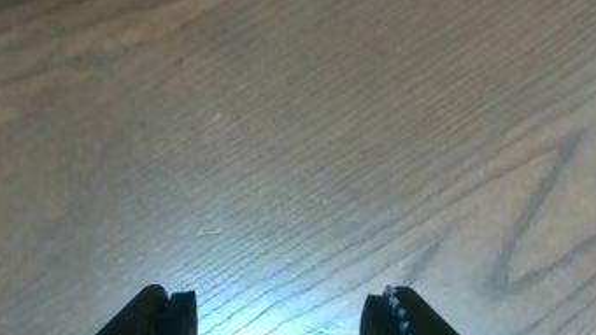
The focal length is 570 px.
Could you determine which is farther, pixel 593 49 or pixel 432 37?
pixel 593 49

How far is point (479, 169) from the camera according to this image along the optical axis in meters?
0.344

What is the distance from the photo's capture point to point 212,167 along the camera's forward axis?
0.306 metres

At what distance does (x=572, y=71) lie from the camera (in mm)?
358

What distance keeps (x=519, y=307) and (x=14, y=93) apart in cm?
30.8

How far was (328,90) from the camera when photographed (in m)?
0.321

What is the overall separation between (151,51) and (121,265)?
0.113 m

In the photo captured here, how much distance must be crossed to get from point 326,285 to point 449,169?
0.323 feet

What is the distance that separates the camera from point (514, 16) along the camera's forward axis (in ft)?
1.143

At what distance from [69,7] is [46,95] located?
0.155 ft

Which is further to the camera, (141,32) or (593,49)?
(593,49)

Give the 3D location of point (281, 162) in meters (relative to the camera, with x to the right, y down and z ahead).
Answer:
(-0.010, -0.003, 0.315)

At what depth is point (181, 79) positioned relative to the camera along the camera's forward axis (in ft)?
0.988

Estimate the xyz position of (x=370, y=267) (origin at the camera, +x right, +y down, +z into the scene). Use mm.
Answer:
(40, 55, 328)

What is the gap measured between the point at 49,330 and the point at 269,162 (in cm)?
14.0

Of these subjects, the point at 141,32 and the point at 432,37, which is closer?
the point at 141,32

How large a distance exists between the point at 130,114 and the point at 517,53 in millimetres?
233

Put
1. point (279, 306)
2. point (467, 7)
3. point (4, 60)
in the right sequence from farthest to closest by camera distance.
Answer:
point (467, 7), point (279, 306), point (4, 60)

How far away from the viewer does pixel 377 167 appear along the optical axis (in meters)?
0.329

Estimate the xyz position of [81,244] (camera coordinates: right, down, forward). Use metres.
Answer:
(-0.111, 0.039, 0.291)

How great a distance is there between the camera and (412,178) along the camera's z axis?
33.4 cm

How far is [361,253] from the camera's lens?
0.327 m

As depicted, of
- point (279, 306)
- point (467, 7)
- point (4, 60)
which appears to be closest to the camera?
point (4, 60)
